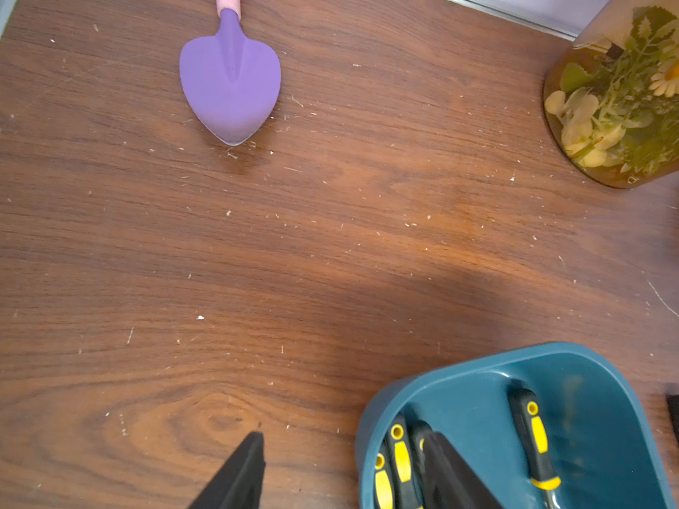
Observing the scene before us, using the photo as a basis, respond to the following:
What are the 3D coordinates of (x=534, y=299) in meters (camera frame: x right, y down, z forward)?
(0.162, 0.036, 0.236)

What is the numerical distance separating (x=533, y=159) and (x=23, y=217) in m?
0.397

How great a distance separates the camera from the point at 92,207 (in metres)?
0.193

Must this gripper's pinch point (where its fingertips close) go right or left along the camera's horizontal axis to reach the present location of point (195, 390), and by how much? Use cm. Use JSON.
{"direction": "left", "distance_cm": 9.0}

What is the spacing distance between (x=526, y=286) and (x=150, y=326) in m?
0.282

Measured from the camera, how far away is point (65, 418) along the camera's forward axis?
0.159 metres

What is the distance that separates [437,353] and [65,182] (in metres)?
0.280

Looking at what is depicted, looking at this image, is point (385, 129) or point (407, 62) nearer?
point (385, 129)

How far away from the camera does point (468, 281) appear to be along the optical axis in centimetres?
22.9

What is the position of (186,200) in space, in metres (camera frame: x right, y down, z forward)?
(-0.108, -0.034, 0.205)

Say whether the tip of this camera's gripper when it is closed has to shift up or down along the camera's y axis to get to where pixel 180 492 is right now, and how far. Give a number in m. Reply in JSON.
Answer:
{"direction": "down", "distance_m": 0.073}

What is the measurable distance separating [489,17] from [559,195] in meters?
0.189

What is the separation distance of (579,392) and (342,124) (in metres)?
0.246

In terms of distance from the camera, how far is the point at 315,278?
0.207 m

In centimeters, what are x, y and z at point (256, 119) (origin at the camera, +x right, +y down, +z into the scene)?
(-6.0, -8.9, 21.2)

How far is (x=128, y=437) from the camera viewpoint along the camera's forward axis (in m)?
0.161

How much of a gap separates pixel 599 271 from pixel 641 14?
0.181 meters

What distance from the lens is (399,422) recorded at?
17.7 centimetres

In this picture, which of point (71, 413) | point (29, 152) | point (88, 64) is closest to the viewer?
point (71, 413)

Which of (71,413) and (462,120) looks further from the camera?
(462,120)

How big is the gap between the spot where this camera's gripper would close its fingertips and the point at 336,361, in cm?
10.3

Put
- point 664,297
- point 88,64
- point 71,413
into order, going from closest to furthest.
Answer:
point 71,413 → point 88,64 → point 664,297

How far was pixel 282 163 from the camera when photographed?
22.6 cm

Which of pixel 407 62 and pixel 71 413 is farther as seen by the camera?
pixel 407 62

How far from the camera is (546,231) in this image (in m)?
0.256

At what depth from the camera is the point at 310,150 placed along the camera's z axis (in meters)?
0.233

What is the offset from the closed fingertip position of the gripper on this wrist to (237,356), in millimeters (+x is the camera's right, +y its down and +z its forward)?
(-67, 6, 92)
